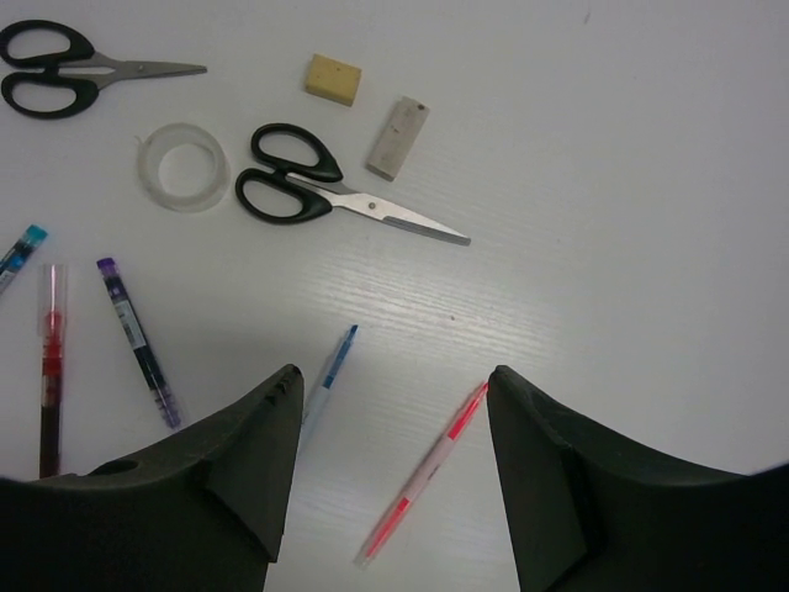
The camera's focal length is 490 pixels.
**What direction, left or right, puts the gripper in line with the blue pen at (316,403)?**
Left.

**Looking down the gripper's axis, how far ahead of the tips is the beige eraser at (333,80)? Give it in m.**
0.232 metres.

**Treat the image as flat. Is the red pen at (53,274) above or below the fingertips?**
Above.

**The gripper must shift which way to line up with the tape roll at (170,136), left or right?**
Left.

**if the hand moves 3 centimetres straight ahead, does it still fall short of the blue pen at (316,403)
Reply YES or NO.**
YES.

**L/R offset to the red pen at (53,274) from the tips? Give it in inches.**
Left by 8.1 inches.

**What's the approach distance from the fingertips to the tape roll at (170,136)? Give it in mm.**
186 millimetres.

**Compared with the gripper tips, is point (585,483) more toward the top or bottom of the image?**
Bottom.

